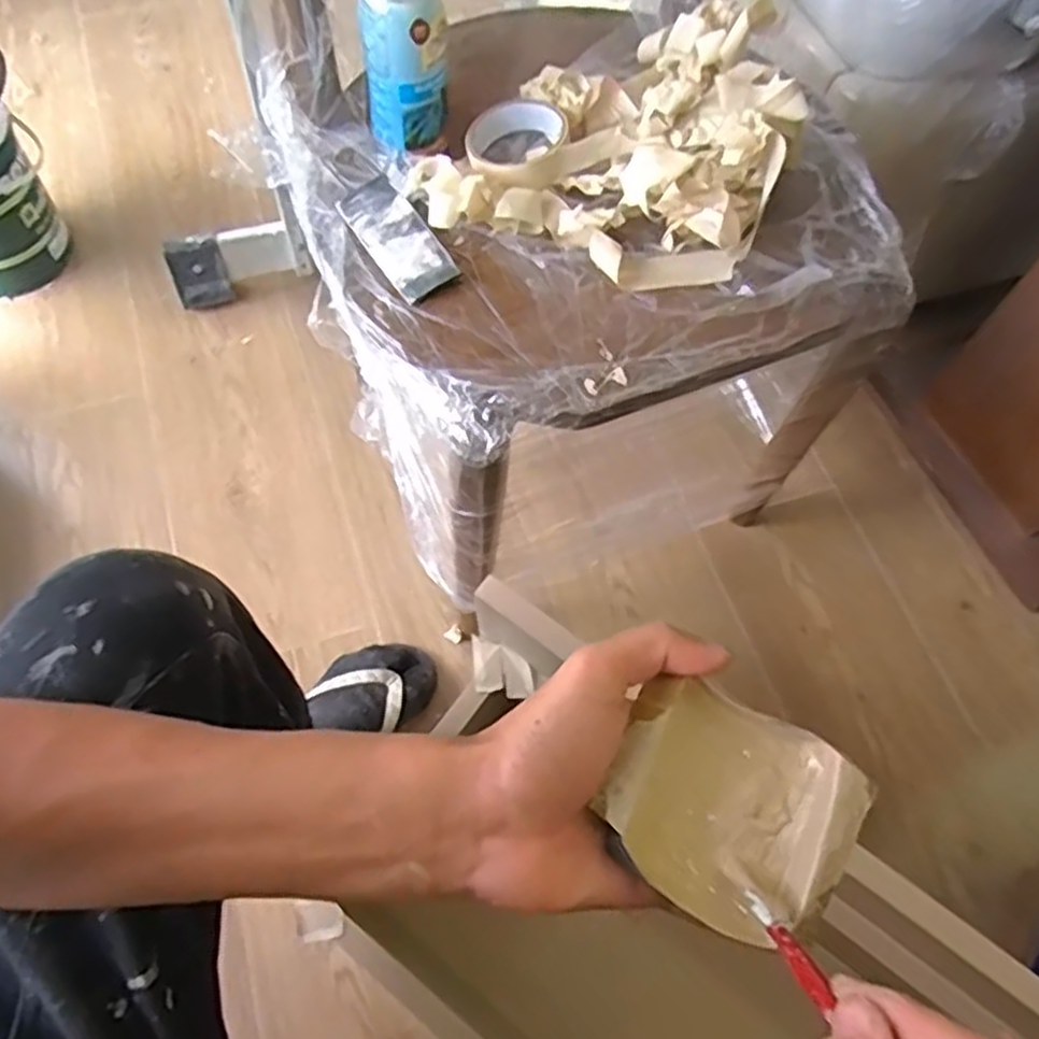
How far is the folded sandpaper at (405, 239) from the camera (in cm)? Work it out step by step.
Opposite edges: (359, 187), (436, 290)
Real span ≈ 9.8 cm
Span in the image = √((436 - 359)² + (290 - 187)²) = 129 px
Focal length ≈ 810 px
Depth = focal length × real span / span in the image = 810 × 9.8 / 129 = 61.5 cm
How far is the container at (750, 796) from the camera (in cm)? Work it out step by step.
Opposite edges: (615, 760), (844, 871)
Real span ≈ 10.3 cm
Span in the image = √((844 - 615)² + (871 - 760)²) = 254 px
Depth = focal length × real span / span in the image = 810 × 10.3 / 254 = 32.8 cm
